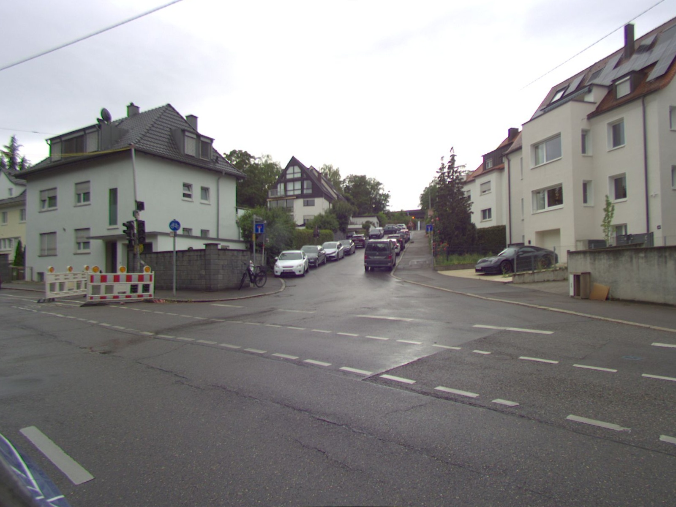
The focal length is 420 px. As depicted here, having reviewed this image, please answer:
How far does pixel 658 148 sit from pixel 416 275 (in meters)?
13.9

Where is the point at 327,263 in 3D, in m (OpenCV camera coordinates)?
(-0.83, 0.85, 35.31)

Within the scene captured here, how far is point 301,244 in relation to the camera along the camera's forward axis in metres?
35.0

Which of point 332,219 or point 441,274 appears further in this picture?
point 332,219

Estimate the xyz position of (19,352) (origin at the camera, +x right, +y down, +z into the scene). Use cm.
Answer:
(-535, 163, 733)

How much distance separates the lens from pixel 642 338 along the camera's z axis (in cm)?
673

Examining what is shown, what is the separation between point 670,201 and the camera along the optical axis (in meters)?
20.7

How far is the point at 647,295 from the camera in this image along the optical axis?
1108cm

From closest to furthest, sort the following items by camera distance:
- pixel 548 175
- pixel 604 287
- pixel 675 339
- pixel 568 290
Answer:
1. pixel 675 339
2. pixel 604 287
3. pixel 568 290
4. pixel 548 175

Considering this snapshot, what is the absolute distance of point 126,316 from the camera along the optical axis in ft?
39.4

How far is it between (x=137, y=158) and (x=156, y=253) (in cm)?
642

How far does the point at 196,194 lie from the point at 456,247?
60.9 feet

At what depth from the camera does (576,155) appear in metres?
24.4

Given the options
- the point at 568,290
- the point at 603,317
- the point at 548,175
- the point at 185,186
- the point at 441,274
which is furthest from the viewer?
the point at 185,186

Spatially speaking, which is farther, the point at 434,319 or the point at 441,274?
the point at 441,274

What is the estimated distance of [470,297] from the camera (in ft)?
46.3

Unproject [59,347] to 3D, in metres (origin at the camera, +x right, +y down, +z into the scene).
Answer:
(-4.98, 1.63, 7.77)

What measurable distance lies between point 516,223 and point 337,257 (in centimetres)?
1449

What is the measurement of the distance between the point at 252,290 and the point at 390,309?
340 inches

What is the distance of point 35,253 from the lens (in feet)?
100.0

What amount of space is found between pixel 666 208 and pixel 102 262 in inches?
1239

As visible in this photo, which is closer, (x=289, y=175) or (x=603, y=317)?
(x=603, y=317)

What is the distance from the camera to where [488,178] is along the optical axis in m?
44.4
